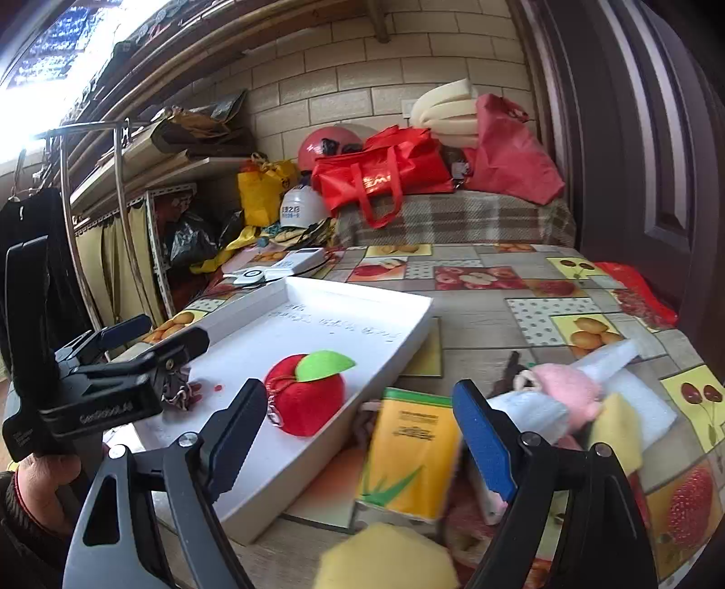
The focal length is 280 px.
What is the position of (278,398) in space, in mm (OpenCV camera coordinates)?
(-57, 65, 184)

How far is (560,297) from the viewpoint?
1.165 feet

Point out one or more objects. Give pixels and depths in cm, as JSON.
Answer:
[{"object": "yellow box", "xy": [410, 453], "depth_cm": 13.6}, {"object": "table", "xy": [499, 335], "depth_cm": 30.2}]

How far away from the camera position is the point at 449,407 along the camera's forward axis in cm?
14.3

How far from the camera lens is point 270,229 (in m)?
1.00

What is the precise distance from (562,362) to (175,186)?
136.7cm

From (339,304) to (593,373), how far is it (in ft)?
1.05

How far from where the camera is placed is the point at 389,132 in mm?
743

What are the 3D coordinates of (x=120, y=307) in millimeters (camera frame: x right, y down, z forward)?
(-1283, 2, 1091)

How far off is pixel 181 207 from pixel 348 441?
4.137ft

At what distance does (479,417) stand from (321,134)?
1.00 metres

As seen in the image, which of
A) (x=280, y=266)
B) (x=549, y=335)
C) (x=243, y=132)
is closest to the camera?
(x=549, y=335)

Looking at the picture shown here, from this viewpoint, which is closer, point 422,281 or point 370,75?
point 422,281

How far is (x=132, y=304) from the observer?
104.8cm

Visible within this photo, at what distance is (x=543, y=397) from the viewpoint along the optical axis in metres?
0.13

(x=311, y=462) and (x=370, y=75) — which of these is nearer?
(x=311, y=462)

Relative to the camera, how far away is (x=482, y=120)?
59.8 centimetres

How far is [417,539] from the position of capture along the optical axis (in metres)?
0.10
